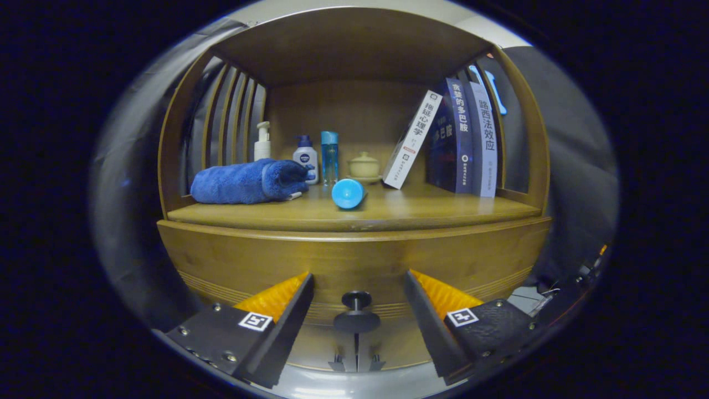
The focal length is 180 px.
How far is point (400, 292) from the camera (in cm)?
14.6
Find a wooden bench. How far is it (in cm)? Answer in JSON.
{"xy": [388, 213], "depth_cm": 16.9}
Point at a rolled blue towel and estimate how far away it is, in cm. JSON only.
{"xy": [249, 181], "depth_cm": 19.5}
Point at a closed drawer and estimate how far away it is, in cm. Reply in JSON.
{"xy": [354, 264], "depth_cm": 14.0}
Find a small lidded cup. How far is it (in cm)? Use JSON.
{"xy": [363, 165], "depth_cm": 37.8}
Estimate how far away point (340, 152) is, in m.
0.466
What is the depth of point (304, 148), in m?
0.393
